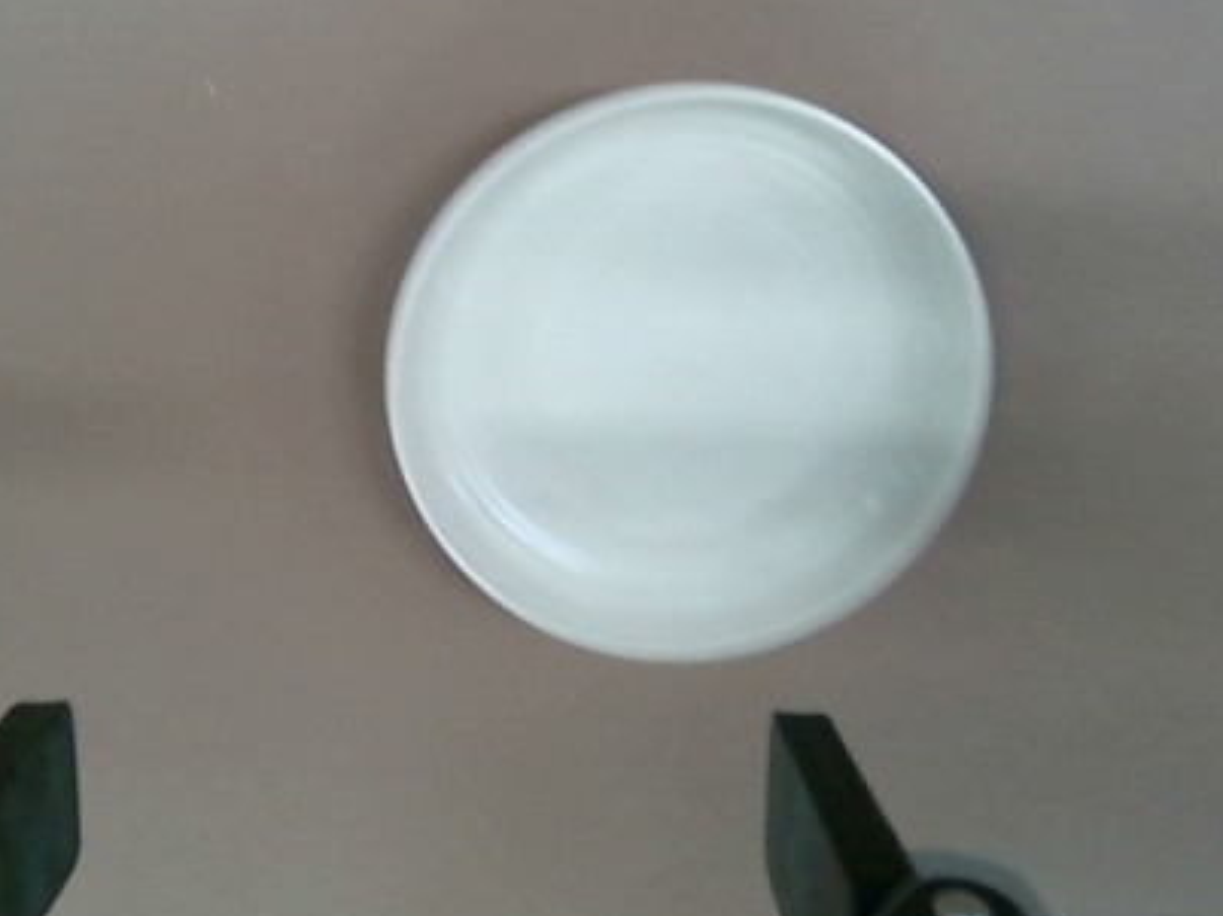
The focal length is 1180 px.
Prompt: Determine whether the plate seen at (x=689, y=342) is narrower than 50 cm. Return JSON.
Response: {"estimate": true}

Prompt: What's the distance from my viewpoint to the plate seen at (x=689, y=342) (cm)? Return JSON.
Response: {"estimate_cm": 40.2}

